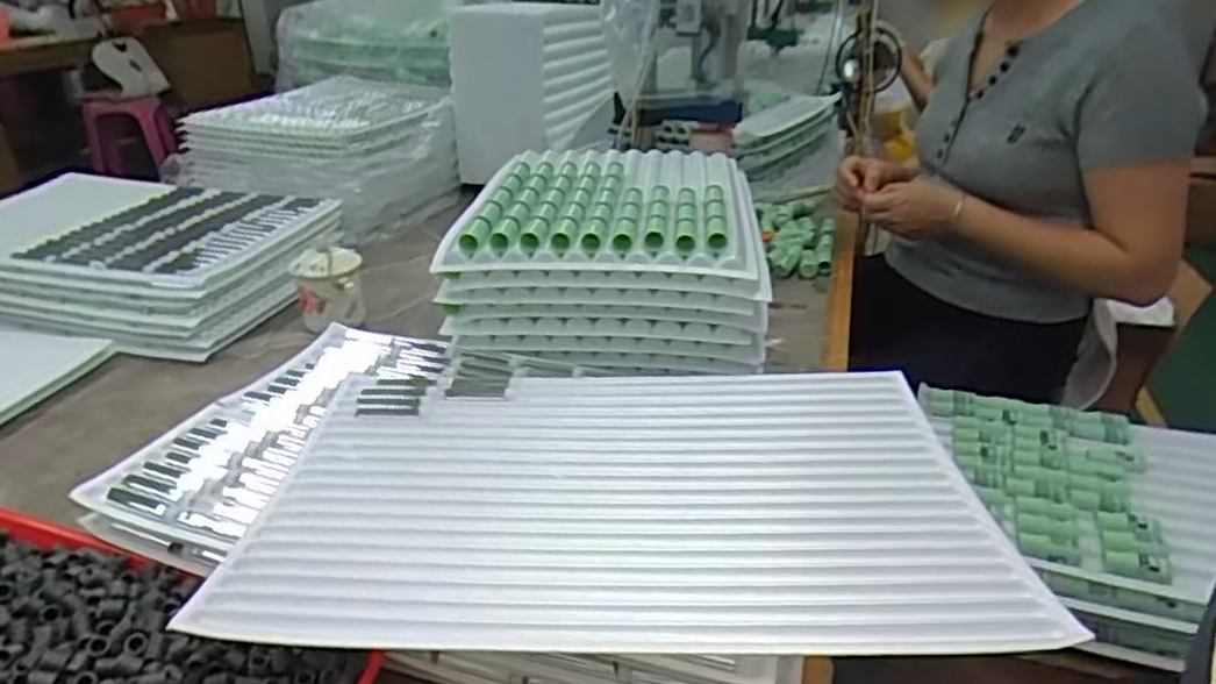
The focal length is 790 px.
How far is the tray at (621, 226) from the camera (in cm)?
90.1
